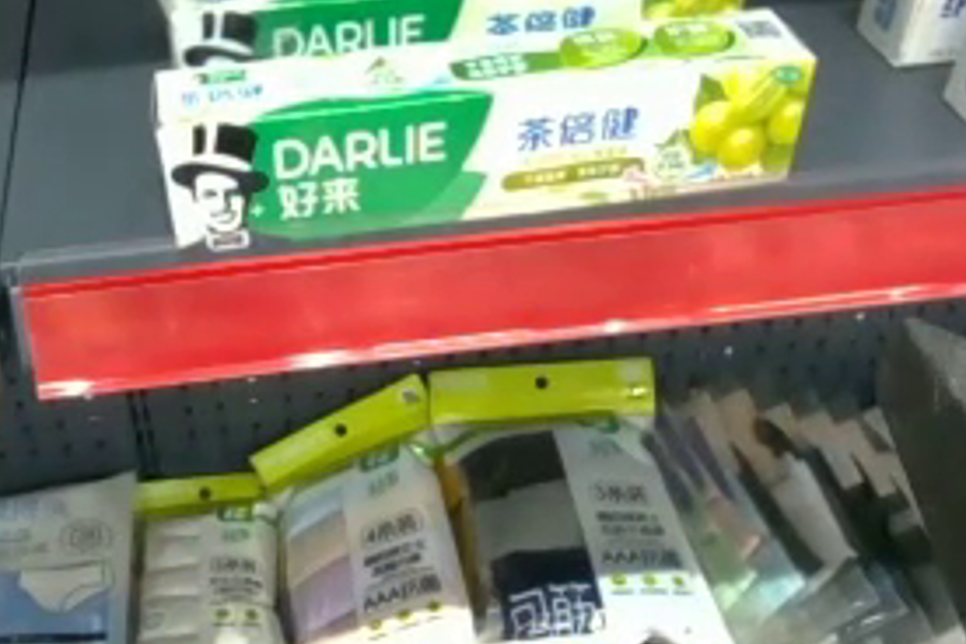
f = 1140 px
The length of the green-and-yellow toothpaste box located at (320,145) is about 0.223 m.
The real-world width of the green-and-yellow toothpaste box located at (320,145) is close to 0.059 m.
